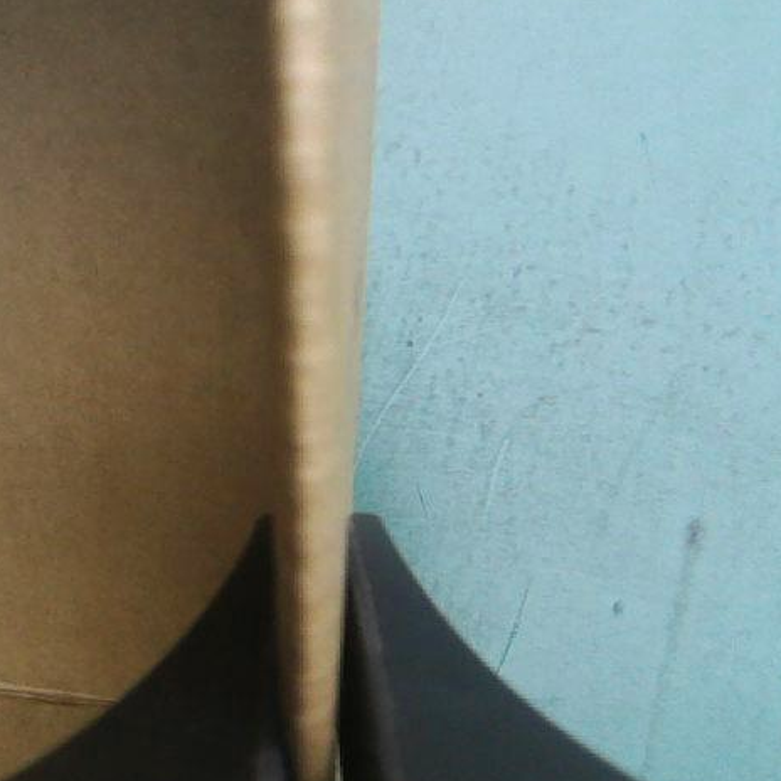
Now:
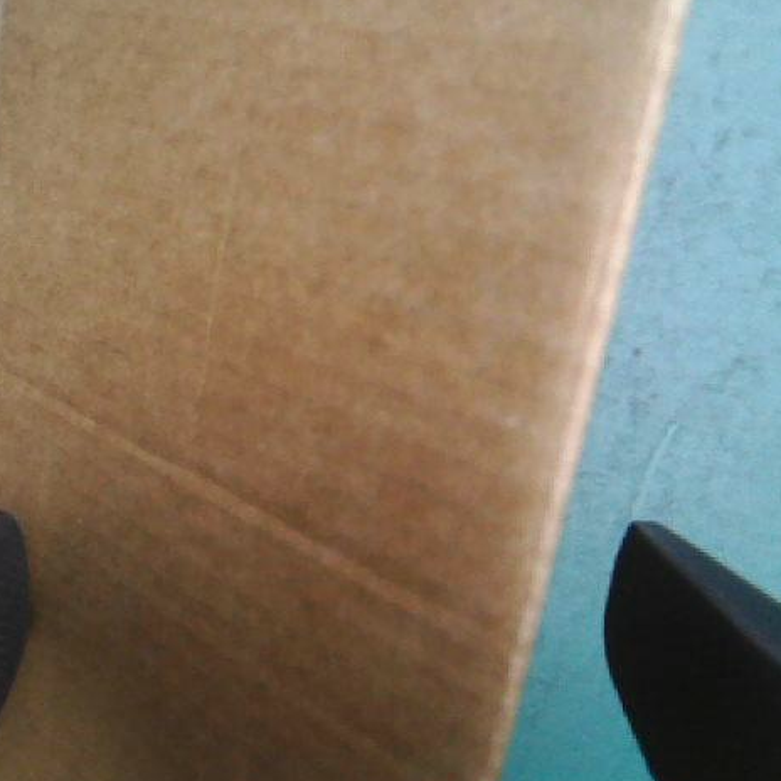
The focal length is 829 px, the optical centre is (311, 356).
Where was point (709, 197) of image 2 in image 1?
[513, 303]
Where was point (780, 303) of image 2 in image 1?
[561, 363]
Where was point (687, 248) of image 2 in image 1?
[504, 332]
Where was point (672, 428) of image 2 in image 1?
[506, 440]
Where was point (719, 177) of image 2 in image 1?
[518, 292]
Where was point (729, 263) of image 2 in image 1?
[529, 340]
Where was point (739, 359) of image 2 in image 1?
[542, 397]
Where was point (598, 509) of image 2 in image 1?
[466, 493]
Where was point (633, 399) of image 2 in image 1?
[481, 423]
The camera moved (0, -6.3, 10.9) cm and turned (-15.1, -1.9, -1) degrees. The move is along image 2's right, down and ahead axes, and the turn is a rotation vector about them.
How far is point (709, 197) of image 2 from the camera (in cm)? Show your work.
Same point in image 1: (513, 303)
Lens distortion: small
Without the rotation = (513, 303) rotated by (15.1, 1.9, 1) degrees = (557, 77)
Disparity in x = 557 - 709 = -152 px
Pixels from centre = 557 - 311 = 246 px
Depth = (focal length * move right - pixels from centre * move ahead) / disparity = (829 * 0 - 246 * 10.9) / (-152) = (0 - 2681.4) / (-152) = -2681.4 / (-152) = 17.6 cm
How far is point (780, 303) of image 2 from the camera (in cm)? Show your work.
Same point in image 1: (561, 363)
Lens distortion: small
Without the rotation = (561, 363) rotated by (15.1, 1.9, 1) degrees = (602, 144)
Disparity in x = 602 - 780 = -178 px
Pixels from centre = 602 - 311 = 291 px
Depth = (focal length * move right - pixels from centre * move ahead) / disparity = (829 * 0 - 291 * 10.9) / (-178) = (0 - 3171.9) / (-178) = -3171.9 / (-178) = 17.8 cm
